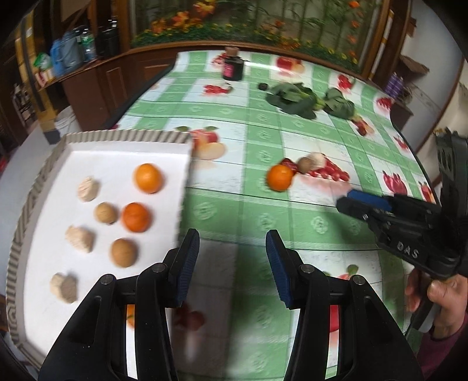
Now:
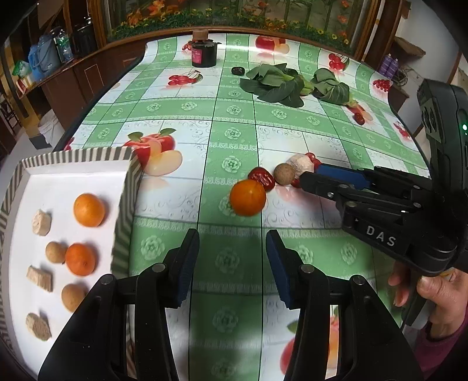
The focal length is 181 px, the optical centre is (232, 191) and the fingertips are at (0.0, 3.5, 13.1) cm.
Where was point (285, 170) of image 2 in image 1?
[305, 161]
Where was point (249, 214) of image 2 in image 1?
[281, 190]
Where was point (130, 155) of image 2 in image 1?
[190, 139]
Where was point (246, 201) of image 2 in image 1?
[280, 178]
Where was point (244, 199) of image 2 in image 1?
[278, 176]
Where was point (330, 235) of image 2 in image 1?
[339, 212]
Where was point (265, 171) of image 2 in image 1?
[291, 161]
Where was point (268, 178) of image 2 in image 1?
[293, 165]
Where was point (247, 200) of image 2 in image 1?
[280, 178]
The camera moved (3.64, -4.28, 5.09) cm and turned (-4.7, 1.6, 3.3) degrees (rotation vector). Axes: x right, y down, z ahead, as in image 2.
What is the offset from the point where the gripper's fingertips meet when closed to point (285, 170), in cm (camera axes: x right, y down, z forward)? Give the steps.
In image 1: (305, 161)
Lens distortion: too large to triangulate
Depth ≈ 17.3 cm
Right of the camera ≈ 5.3 cm
Down from the camera ≈ -2.1 cm
Offset = (right, down, depth) − fingertips = (5.3, -2.1, 17.3) − (0.0, 3.5, 13.1) = (5.3, -5.6, 4.2) cm
Between the fingers? no
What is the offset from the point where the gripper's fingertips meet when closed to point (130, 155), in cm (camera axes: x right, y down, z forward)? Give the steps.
In image 1: (190, 139)
Lens distortion: too large to triangulate
Depth ≈ 15.8 cm
Right of the camera ≈ -10.3 cm
Down from the camera ≈ -3.6 cm
Offset = (right, down, depth) − fingertips = (-10.3, -3.6, 15.8) − (0.0, 3.5, 13.1) = (-10.3, -7.1, 2.7) cm
Between the fingers? no
